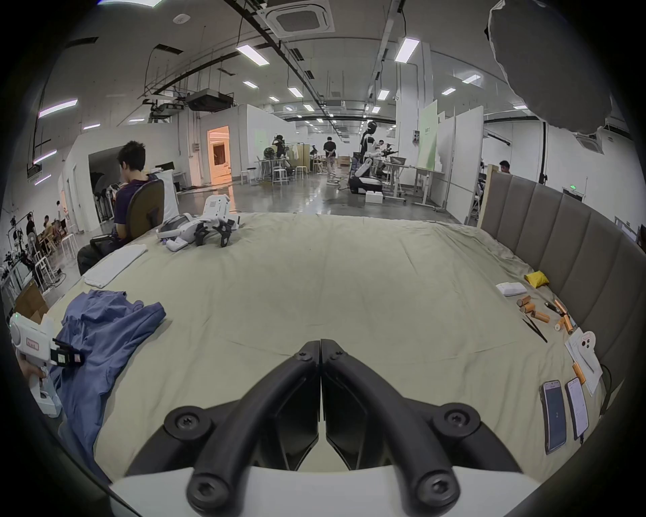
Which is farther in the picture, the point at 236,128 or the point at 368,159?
the point at 236,128

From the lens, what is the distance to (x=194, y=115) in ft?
15.025

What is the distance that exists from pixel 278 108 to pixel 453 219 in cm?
685.5

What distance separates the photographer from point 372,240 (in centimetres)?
68.3

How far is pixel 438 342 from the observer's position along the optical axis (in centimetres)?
29.7

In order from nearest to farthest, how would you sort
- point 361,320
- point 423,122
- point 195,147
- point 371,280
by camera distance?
point 361,320, point 371,280, point 423,122, point 195,147

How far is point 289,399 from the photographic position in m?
0.064

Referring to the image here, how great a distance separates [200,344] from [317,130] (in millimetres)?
7178

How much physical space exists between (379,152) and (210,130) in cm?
616.9

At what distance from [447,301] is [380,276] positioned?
187 millimetres

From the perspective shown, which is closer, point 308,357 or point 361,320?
point 308,357

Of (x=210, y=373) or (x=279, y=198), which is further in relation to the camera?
(x=279, y=198)

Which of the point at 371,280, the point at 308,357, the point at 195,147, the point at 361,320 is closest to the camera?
the point at 308,357

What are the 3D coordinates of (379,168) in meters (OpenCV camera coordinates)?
(1.229, -1.971, 3.765)

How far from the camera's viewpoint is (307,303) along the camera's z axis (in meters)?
0.401

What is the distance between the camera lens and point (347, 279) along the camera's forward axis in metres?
0.479

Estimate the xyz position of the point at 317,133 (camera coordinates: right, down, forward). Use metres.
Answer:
(-0.220, -4.426, 5.789)

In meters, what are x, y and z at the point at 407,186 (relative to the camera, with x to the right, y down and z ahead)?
(2.175, -1.881, 4.409)

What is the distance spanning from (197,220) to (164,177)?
2.076 meters

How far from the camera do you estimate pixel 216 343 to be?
29.2 cm

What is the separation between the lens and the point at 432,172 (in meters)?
3.024

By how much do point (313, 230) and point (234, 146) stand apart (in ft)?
22.438

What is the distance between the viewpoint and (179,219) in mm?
655
